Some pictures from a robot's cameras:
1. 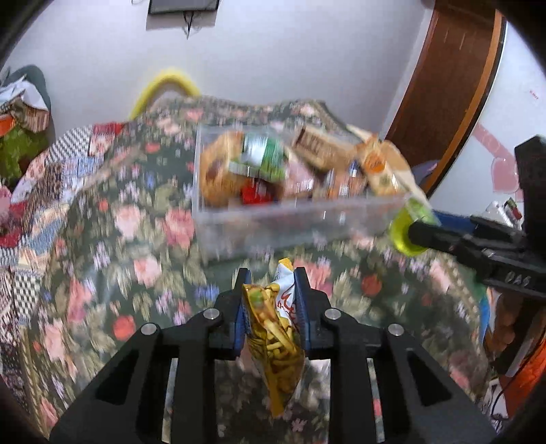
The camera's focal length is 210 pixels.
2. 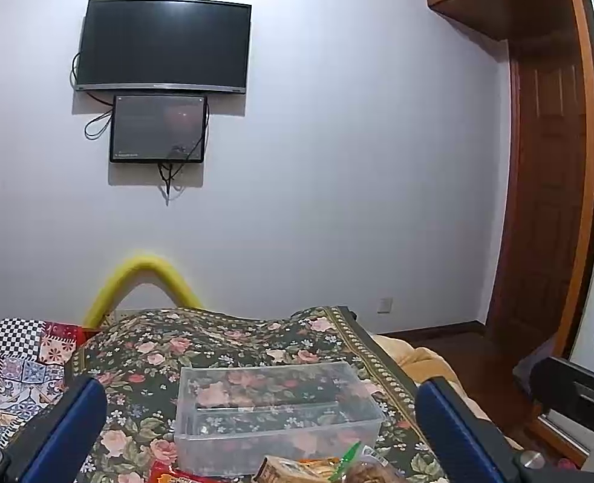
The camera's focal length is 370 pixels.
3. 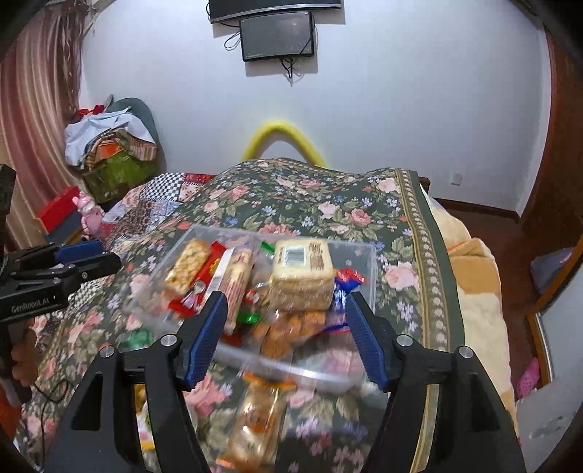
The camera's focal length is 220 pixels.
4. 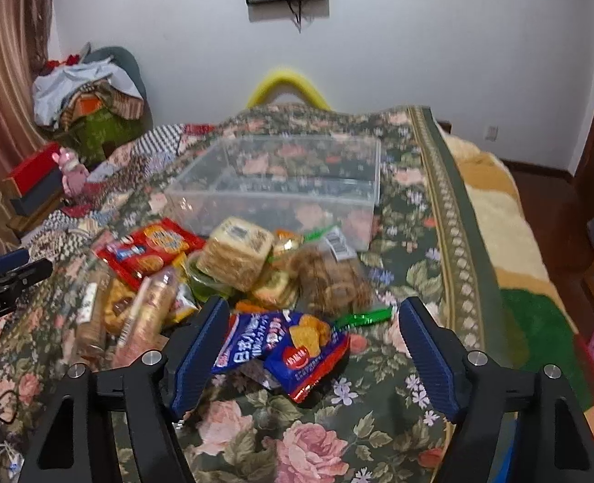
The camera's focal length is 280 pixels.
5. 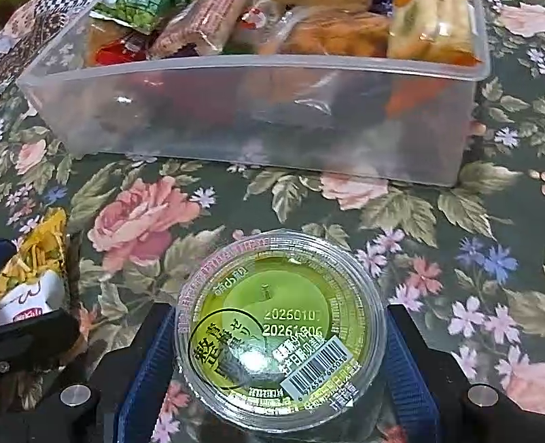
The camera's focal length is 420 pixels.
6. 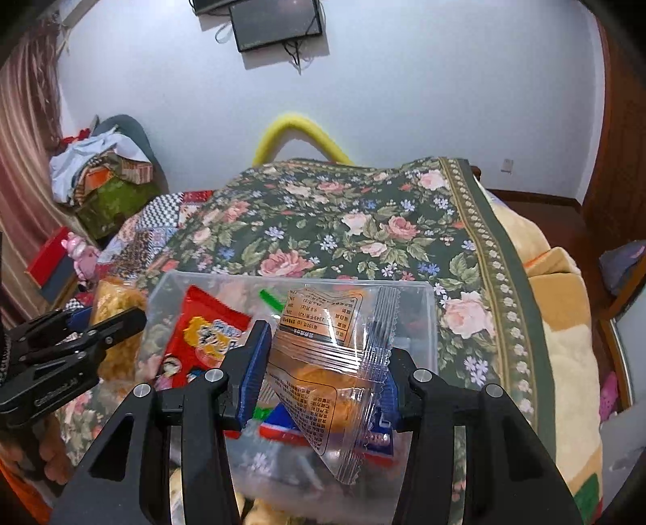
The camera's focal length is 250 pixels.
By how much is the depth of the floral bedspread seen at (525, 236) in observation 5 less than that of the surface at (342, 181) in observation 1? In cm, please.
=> 8
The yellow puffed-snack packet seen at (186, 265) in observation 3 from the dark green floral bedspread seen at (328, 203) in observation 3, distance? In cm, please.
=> 33
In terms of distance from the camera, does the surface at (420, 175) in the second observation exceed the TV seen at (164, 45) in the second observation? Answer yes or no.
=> yes
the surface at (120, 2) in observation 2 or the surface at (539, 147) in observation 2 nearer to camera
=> surface at (120, 2) in observation 2
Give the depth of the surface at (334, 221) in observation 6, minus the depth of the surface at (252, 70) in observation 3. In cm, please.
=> -67
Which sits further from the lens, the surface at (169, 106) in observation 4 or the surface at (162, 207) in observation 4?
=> surface at (169, 106) in observation 4
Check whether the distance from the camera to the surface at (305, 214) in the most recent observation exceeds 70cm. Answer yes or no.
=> no
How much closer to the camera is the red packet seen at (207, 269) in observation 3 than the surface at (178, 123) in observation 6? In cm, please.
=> 84
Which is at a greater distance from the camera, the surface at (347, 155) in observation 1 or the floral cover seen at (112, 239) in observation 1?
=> surface at (347, 155) in observation 1
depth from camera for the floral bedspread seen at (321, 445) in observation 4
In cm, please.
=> 15
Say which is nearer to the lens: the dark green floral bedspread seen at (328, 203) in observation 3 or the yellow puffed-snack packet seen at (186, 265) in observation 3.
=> yellow puffed-snack packet
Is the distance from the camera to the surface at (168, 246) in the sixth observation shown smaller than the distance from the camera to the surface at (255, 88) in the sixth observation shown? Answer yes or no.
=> yes
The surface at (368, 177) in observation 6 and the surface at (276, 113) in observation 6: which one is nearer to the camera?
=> surface at (368, 177) in observation 6
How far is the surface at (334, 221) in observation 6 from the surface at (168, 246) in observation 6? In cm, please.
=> 32
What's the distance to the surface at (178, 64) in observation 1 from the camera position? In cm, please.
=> 90
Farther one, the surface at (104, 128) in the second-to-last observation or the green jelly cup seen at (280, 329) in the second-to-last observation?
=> surface at (104, 128) in the second-to-last observation
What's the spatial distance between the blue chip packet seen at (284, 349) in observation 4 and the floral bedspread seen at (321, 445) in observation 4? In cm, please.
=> 7
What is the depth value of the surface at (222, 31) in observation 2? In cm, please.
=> 140
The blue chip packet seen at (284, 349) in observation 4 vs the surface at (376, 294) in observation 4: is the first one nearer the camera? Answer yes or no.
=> yes
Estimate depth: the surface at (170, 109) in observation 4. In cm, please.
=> 150
